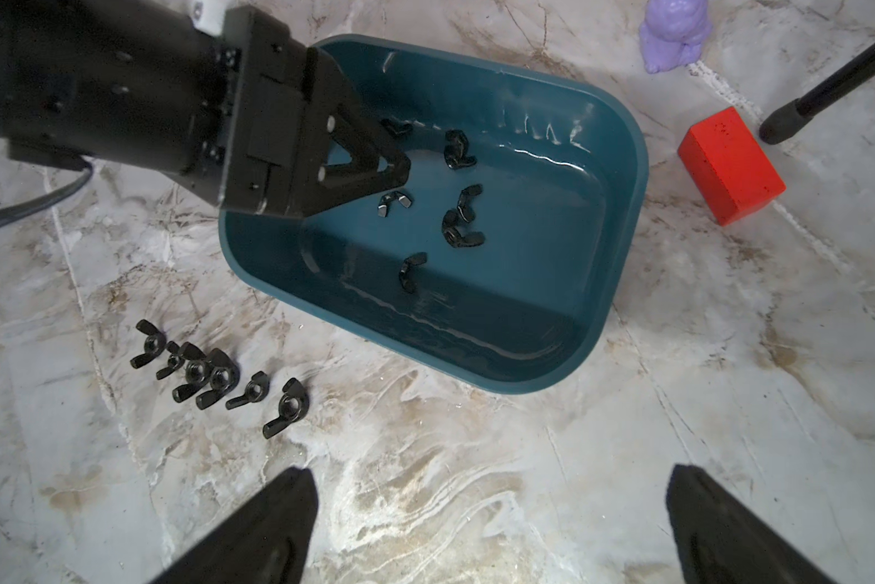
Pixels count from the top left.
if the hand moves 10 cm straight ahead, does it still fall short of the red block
yes
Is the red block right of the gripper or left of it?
right
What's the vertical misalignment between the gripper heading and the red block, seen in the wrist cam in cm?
3.8 cm up
